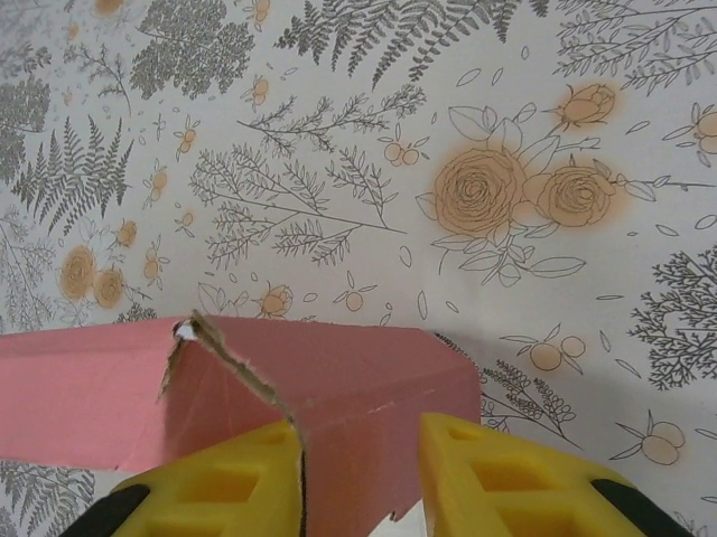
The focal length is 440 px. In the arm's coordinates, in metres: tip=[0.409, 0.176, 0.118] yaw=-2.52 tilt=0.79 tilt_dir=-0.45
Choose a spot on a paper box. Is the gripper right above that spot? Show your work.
Paper box: pixel (83, 364)
Going straight down, the gripper lands at: (367, 434)
Error right in the picture ≈ -0.038 m
Error up in the picture ≈ 0.015 m
Picture right, in the arm's axes = (cos(yaw), sin(yaw)) = (cos(-2.52), sin(-2.52)) = (-0.813, -0.582)
Picture up, in the arm's axes = (-sin(yaw), cos(yaw)) = (0.582, -0.813)
Move = error right × picture right + error up × picture up = -0.038 × (-0.813, -0.582) + 0.015 × (0.582, -0.813) = (0.040, 0.010) m
Goal = tip + move = (0.409, 0.176) + (0.040, 0.010) = (0.449, 0.186) m
Length of the move = √(0.040² + 0.010²) = 0.041 m
Lined up (within 0.02 m)? 0.041 ≥ 0.02, so no
